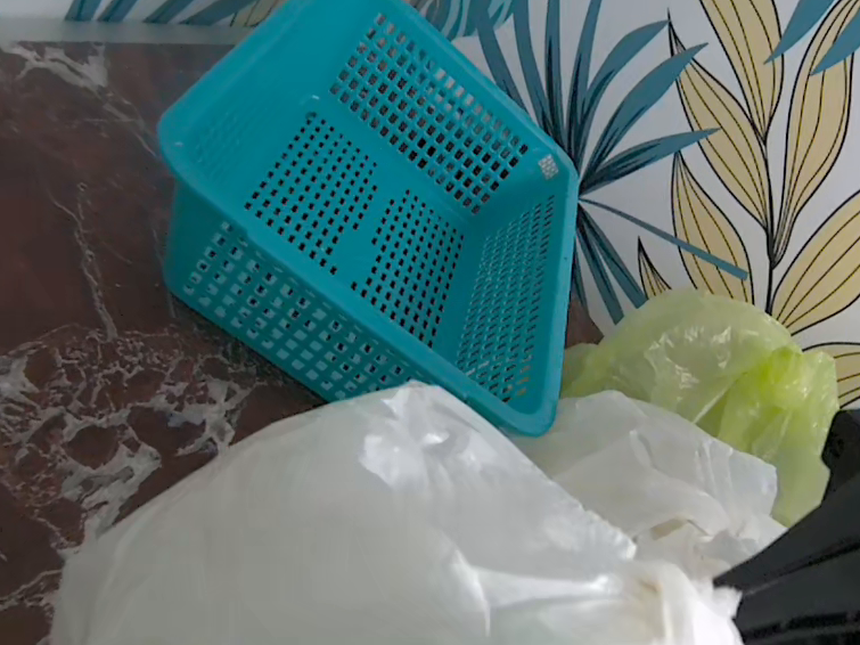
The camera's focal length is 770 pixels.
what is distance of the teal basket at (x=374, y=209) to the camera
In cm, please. 64.2 centimetres
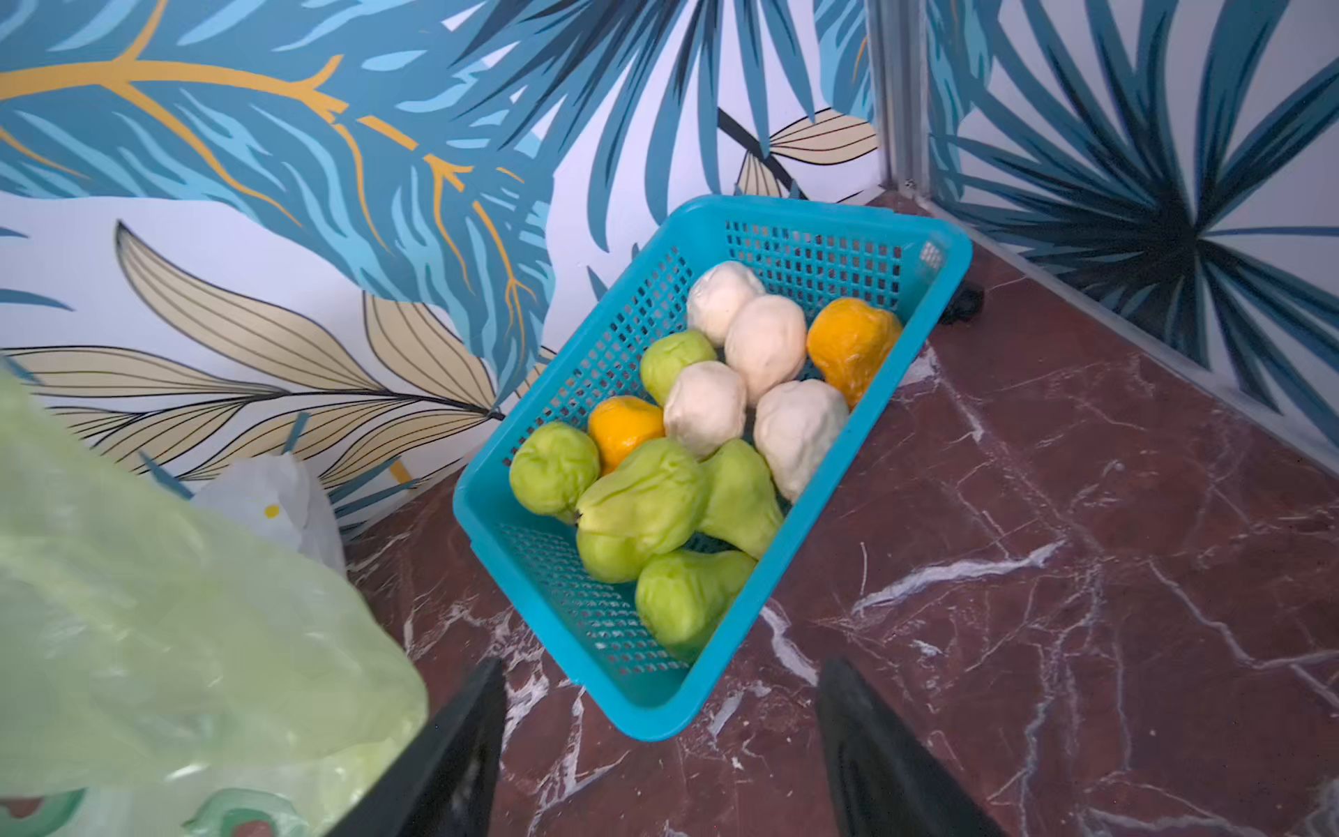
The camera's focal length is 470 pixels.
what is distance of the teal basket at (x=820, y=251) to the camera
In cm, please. 39.1 centimetres
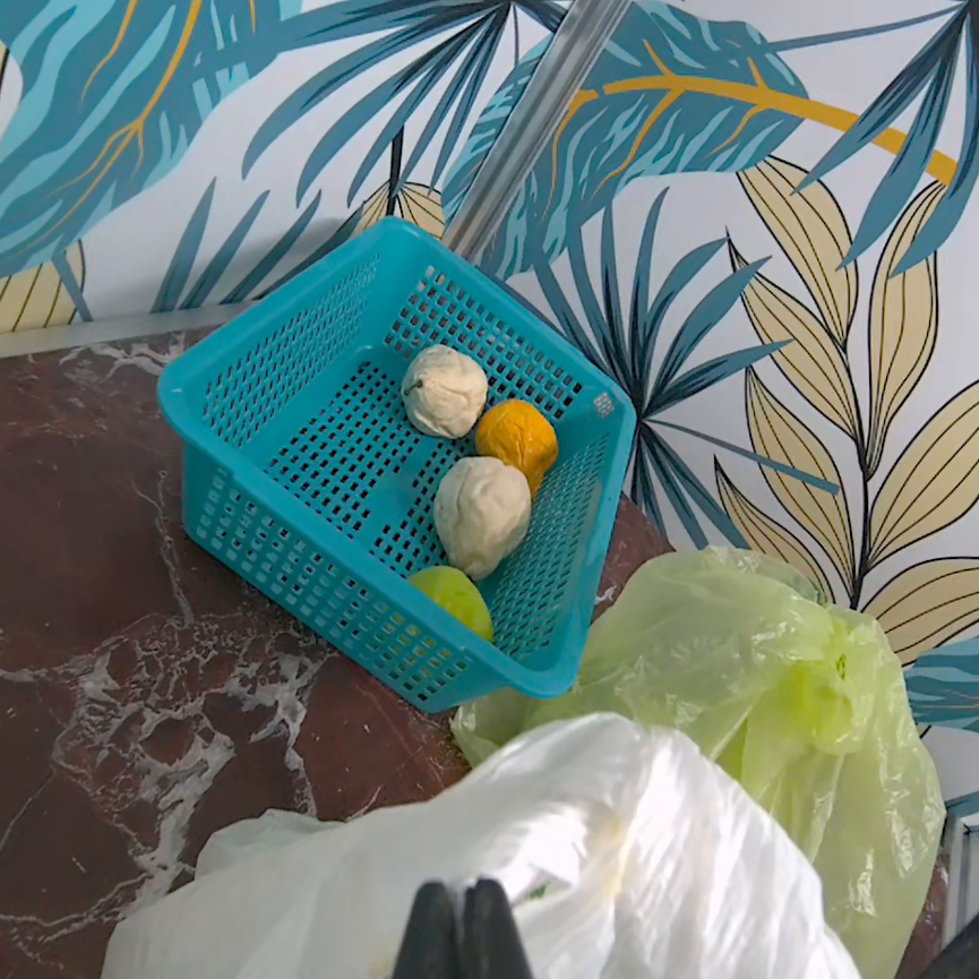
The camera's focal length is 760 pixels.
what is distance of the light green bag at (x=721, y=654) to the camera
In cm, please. 40.7 centimetres
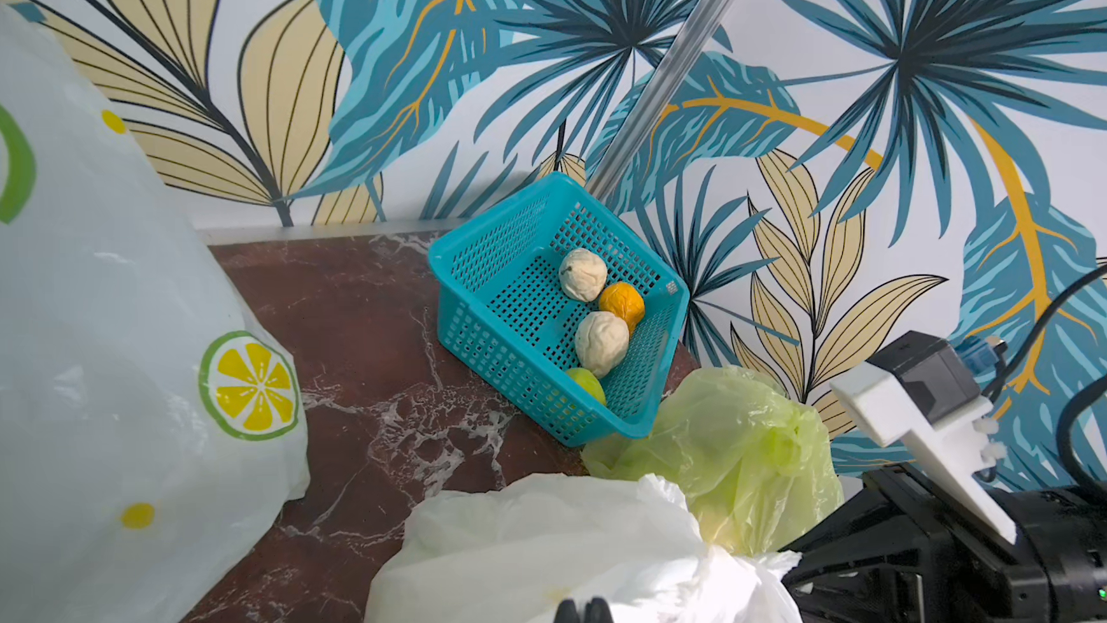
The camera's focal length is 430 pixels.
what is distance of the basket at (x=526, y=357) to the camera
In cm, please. 38.1 centimetres
